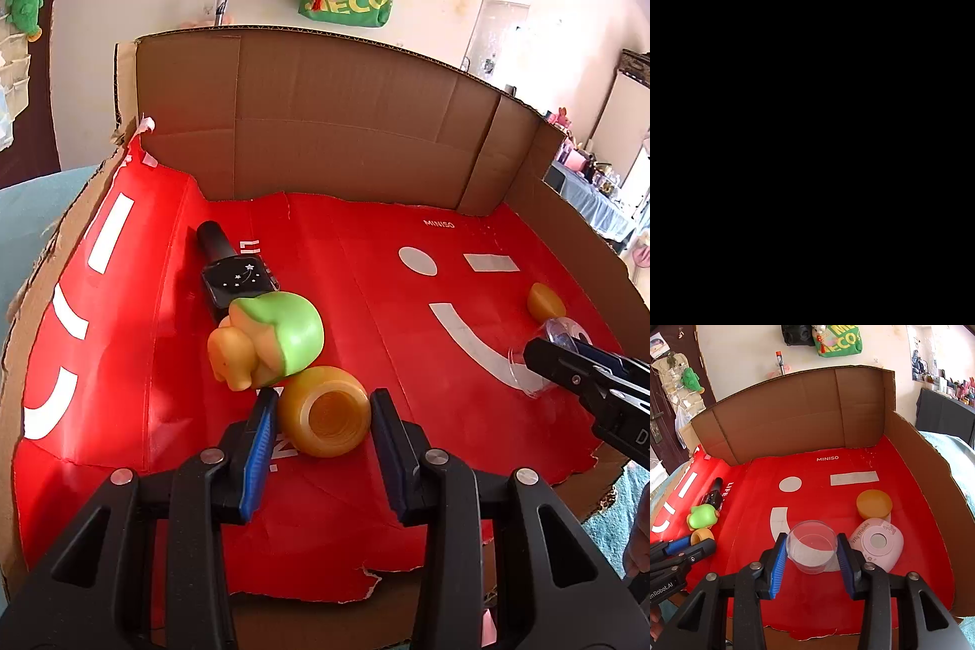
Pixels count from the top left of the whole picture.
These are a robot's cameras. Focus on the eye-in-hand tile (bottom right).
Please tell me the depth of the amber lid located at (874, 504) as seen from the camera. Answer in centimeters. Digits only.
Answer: 14.2
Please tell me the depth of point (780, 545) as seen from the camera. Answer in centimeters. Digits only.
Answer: 9.7
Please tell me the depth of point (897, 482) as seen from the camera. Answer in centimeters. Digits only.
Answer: 16.6
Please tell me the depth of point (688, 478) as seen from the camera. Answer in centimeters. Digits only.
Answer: 21.7
